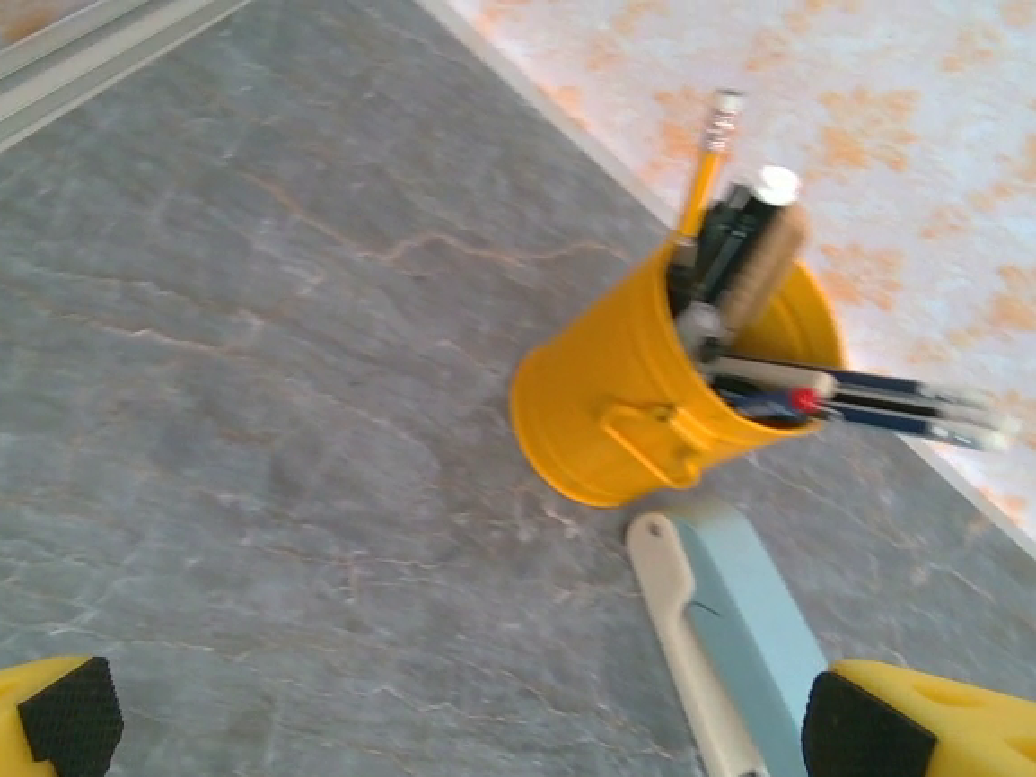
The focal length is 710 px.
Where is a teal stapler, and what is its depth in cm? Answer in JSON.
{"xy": [746, 659], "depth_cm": 29.6}
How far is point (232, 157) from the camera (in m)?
0.337
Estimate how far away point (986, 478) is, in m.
0.496
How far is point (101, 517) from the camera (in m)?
0.261
